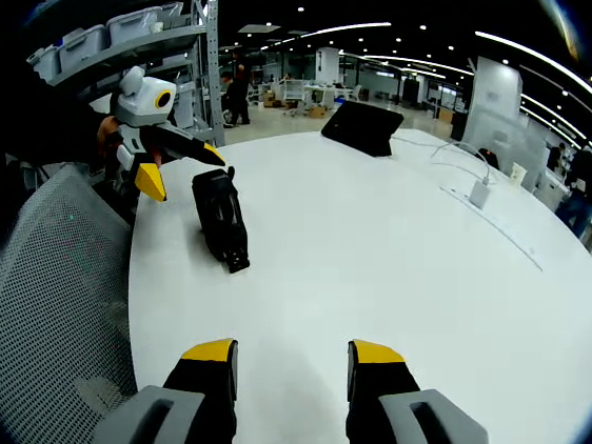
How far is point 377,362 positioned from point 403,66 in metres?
6.950

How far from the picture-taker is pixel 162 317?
0.580ft

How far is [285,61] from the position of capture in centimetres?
492.4

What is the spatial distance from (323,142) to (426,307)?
0.499 m

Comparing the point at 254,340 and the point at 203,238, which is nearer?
the point at 254,340

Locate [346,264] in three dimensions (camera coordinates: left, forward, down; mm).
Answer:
(-55, 239, 47)

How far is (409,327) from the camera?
17.5cm

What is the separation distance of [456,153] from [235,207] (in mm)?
864

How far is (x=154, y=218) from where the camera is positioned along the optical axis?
30.8 cm

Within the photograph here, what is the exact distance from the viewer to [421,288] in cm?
21.0

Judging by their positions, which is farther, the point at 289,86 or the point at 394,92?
the point at 394,92

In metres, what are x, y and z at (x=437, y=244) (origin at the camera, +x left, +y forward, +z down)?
(-0.199, 0.267, 0.030)

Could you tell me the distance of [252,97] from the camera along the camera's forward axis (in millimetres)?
4627

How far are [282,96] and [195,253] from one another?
4695 mm

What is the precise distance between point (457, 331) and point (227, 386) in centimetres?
22.2

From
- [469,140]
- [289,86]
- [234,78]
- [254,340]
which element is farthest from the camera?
[289,86]

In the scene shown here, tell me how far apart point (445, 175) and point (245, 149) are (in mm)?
513

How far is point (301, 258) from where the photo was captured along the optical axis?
0.809 ft

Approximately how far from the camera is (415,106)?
15.666 feet

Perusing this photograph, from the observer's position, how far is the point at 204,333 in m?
0.170

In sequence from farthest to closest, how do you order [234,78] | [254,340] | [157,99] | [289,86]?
[289,86]
[234,78]
[157,99]
[254,340]

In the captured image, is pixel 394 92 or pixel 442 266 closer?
pixel 442 266

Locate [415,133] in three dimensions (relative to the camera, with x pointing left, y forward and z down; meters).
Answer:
(-0.525, 0.825, -0.396)
